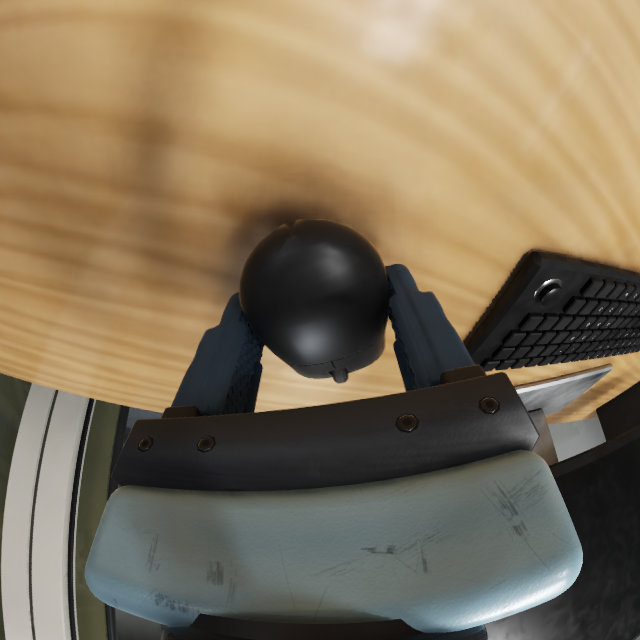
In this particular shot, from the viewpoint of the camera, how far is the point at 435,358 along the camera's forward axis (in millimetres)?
85

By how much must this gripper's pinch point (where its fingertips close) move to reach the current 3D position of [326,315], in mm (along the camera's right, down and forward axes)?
(2, 7, -34)

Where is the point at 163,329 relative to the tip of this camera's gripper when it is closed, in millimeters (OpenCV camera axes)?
(-113, 15, 56)

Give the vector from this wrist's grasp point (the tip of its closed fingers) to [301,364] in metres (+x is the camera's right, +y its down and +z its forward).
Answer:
(-0.009, 0.029, -0.008)

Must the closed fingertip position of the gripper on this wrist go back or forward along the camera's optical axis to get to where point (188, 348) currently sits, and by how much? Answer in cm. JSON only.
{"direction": "forward", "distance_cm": 7.8}

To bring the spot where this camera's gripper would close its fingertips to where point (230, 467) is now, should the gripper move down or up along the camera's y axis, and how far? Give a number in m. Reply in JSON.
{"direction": "down", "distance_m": 0.038}

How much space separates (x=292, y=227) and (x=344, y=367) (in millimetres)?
79

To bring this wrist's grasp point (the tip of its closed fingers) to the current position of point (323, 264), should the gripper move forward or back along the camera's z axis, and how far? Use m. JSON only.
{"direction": "back", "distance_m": 0.044}

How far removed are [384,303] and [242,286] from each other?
0.057 m

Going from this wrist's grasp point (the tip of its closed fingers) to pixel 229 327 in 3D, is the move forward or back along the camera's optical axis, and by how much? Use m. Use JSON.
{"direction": "back", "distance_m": 0.030}

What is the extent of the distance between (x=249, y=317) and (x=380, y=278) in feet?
0.175

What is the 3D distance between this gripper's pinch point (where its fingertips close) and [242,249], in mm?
51

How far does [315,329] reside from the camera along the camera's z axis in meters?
0.123

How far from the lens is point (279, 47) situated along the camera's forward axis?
3.28 inches

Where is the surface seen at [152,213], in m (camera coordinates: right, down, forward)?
(-0.082, -0.052, 0.135)

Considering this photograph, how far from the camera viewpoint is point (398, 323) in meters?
0.107

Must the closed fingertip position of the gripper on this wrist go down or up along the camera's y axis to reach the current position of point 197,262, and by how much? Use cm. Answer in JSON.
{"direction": "up", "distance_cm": 2.3}

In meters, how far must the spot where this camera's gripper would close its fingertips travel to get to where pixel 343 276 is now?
0.043

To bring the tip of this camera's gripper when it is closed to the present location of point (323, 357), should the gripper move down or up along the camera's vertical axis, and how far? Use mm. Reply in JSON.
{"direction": "down", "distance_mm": 25}

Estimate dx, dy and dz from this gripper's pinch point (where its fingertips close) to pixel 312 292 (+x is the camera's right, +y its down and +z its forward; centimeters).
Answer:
(-0.3, -0.1, -4.0)
